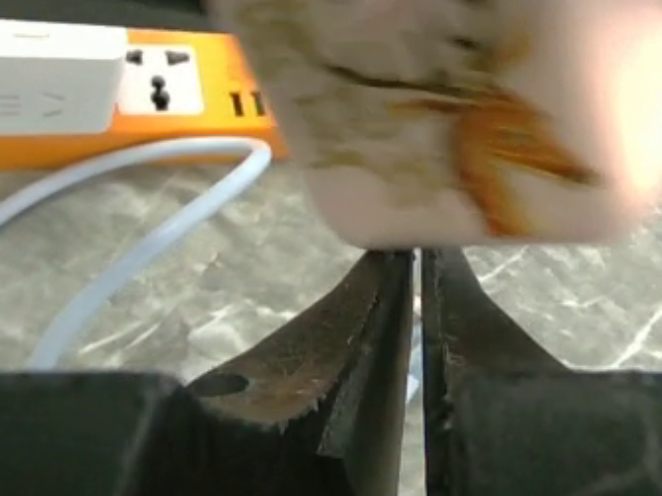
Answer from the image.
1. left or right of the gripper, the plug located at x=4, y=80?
Left, that's it.
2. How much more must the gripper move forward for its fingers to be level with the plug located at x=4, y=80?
Approx. 96 millimeters.
